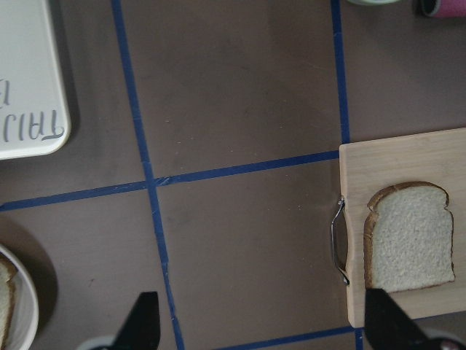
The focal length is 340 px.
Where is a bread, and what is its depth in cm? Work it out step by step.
Pixel: (408, 225)
Edge pixels: (406, 182), (409, 289)
Size in pixels = √((409 − 406)² + (289 − 182)²) = 107 px
Actual size ≈ 13.4 cm
Depth = focal length × actual size ÷ size in pixels = 340 × 13.4 ÷ 107 = 42.6 cm
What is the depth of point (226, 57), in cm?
37.4
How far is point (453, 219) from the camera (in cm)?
42.1
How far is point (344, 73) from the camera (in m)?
0.385
